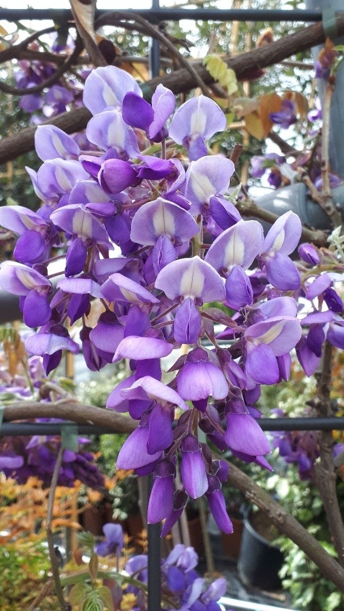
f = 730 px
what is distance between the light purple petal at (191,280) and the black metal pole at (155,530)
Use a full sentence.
A string stretched from the light purple petal at (191,280) to the black metal pole at (155,530) would measure 15 cm.

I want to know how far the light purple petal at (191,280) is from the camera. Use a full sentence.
By my estimate, the light purple petal at (191,280) is 22 cm from the camera.

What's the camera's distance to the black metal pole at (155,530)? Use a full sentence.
Along the camera's viewing axis, the black metal pole at (155,530) is 32 cm out.

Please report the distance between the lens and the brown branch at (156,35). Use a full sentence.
The camera is separated from the brown branch at (156,35) by 35 cm.

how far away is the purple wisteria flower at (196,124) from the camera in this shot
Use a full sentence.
From where the picture was taken, the purple wisteria flower at (196,124) is about 24 cm away.

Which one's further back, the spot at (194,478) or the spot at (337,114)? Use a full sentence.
Comparing how far the spot at (194,478) and the spot at (337,114) are from the camera, the farther is the spot at (337,114).

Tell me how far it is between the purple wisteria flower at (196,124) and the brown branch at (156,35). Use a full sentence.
The 3D distance between the purple wisteria flower at (196,124) and the brown branch at (156,35) comes to 13 cm.

